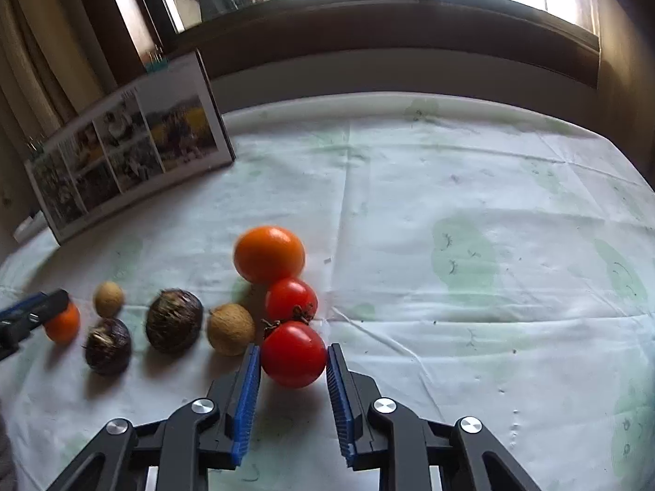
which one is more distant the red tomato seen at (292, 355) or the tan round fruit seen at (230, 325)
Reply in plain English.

Between the red tomato seen at (292, 355) and the tan round fruit seen at (230, 325), the more distant from the lens is the tan round fruit.

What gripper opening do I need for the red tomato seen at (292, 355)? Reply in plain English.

In reality, the red tomato seen at (292, 355) is 28 millimeters wide.

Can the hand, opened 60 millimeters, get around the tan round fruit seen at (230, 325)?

Yes

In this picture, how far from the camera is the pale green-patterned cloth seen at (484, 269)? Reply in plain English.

Relative to the camera, the pale green-patterned cloth seen at (484, 269) sits at a depth of 141 millimeters.

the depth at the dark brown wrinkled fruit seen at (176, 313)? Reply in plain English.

From the look of it, the dark brown wrinkled fruit seen at (176, 313) is 151 millimeters from the camera.

